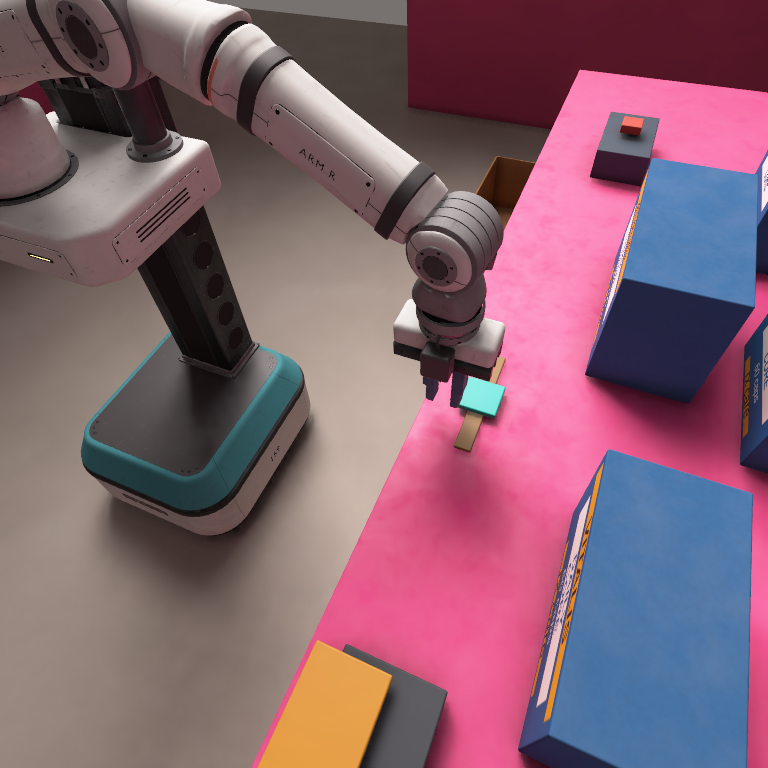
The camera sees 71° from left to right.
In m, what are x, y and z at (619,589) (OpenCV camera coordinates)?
(0.181, 0.158, 0.412)

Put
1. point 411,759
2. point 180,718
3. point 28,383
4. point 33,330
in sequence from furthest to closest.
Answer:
point 33,330 > point 28,383 > point 180,718 > point 411,759

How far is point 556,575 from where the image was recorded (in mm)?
558

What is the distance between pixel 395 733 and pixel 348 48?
376.8 centimetres

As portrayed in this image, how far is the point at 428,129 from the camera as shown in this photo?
8.817ft

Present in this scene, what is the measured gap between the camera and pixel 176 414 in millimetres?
1341

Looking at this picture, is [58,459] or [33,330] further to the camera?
[33,330]

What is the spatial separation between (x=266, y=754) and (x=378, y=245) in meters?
1.912

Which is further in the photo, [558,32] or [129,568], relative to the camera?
[558,32]

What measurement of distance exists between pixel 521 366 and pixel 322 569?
86.8cm

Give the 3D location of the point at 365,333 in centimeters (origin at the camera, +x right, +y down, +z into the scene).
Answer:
(-6.4, -17.4, 185.0)

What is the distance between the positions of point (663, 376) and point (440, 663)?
428mm

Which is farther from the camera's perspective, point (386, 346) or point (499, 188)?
point (499, 188)

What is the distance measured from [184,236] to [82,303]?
1.176m

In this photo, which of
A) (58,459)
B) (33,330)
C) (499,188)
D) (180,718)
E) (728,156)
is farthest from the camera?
(499,188)

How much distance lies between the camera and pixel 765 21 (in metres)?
2.022

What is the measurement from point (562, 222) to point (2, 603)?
156.8 centimetres

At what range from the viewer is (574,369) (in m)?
0.723

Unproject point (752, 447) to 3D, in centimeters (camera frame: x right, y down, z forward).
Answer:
(41.5, 7.2, 60.3)

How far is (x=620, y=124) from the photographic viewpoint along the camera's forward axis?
100.4 cm

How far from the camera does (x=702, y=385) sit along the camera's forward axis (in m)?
0.697

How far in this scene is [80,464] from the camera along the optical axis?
158.1cm

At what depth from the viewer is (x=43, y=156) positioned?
789 mm
